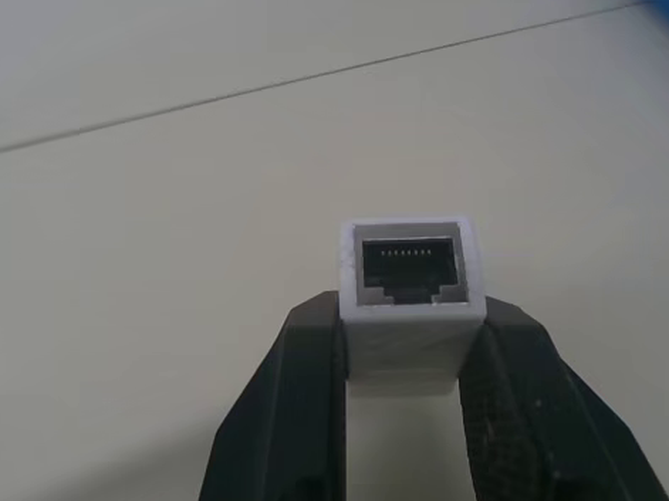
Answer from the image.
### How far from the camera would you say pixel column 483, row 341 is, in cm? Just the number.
7.8

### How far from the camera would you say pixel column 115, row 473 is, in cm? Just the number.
11.2

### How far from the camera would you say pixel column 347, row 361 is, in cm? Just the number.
9.0

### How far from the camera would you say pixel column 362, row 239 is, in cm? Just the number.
8.8

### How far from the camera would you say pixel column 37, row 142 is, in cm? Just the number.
18.0

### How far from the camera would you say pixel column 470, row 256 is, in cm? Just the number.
8.4

